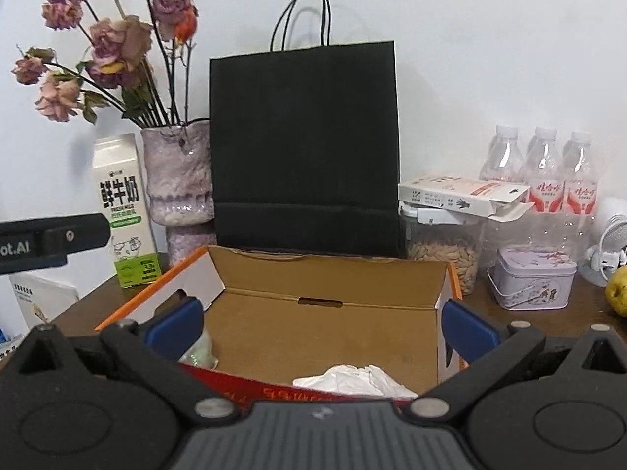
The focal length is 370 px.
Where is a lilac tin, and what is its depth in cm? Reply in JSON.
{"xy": [535, 283], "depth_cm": 39.5}
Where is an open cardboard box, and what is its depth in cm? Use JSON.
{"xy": [333, 327], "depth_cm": 41.8}
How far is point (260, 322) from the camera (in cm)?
42.9
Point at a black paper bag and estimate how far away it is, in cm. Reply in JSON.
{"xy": [306, 150], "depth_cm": 44.2}
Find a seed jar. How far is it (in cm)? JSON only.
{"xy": [444, 248], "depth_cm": 44.8}
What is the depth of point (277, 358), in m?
0.37
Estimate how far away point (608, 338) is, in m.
0.07
